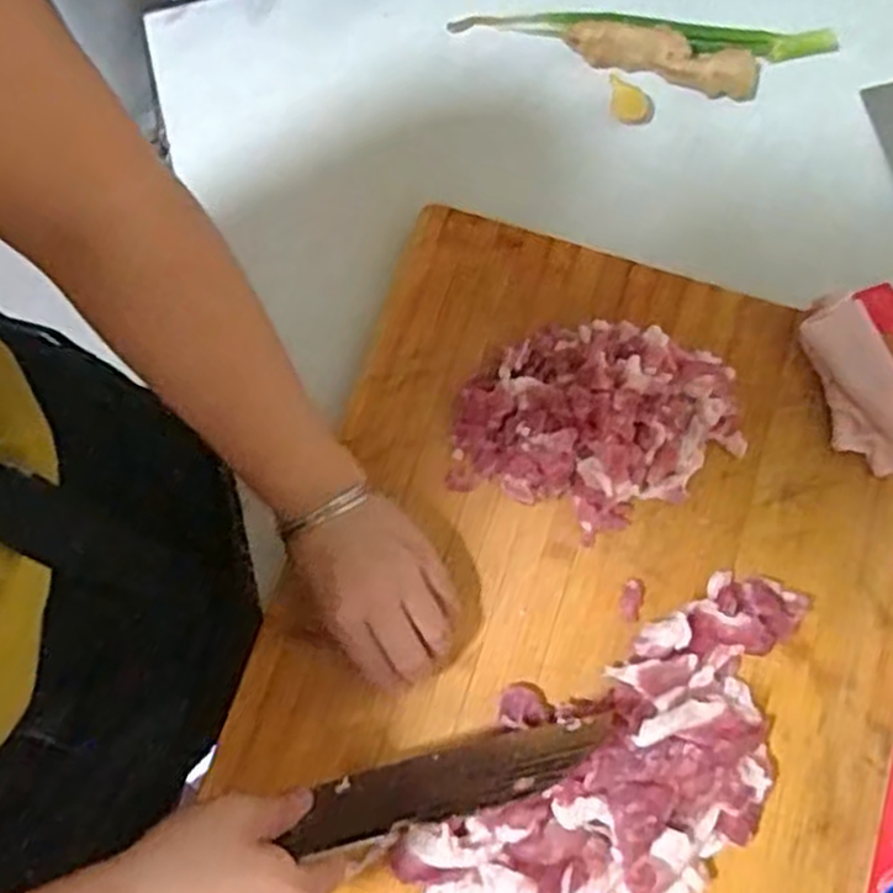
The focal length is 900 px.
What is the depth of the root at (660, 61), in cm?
64.9
